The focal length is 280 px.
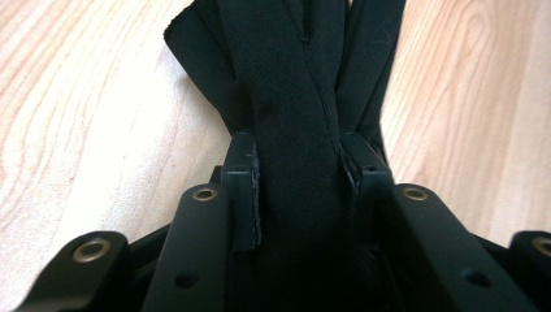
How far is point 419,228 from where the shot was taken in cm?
6.2

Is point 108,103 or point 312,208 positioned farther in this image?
point 108,103

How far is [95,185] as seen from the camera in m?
0.107

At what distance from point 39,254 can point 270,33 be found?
0.363 feet

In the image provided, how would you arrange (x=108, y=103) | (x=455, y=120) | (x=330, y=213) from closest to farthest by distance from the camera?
(x=330, y=213) → (x=108, y=103) → (x=455, y=120)

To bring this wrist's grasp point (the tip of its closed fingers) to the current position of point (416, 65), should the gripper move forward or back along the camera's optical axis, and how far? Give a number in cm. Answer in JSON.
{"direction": "forward", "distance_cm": 3.5}

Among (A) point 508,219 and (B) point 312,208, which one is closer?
(B) point 312,208

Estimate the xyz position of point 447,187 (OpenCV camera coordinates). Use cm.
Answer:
(8.1, 1.5, 13.2)

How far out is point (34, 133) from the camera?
0.354 feet

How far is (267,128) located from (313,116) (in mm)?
16

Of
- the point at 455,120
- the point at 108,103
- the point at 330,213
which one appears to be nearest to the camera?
the point at 330,213

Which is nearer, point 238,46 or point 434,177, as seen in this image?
point 238,46

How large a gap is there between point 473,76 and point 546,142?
0.051 m

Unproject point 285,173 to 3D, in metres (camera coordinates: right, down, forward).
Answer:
(0.003, 0.005, 0.089)

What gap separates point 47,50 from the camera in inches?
4.60

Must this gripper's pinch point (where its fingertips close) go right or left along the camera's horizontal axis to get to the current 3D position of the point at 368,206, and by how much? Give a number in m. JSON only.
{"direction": "right", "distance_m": 0.017}

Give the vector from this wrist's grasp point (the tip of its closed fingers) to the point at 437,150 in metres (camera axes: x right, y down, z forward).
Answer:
(0.068, -0.005, 0.024)

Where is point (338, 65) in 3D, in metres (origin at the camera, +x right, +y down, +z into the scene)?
(0.023, -0.033, 0.103)

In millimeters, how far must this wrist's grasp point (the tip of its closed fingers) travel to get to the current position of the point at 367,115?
34

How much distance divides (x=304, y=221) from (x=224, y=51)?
6.6 centimetres

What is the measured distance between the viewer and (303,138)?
0.090m

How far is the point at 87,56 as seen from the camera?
119 mm

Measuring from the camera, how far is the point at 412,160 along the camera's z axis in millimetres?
132

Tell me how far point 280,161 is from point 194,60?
0.049 m

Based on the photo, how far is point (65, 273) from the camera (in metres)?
0.053

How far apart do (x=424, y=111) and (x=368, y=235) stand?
84 mm

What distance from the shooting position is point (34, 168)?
0.105 m
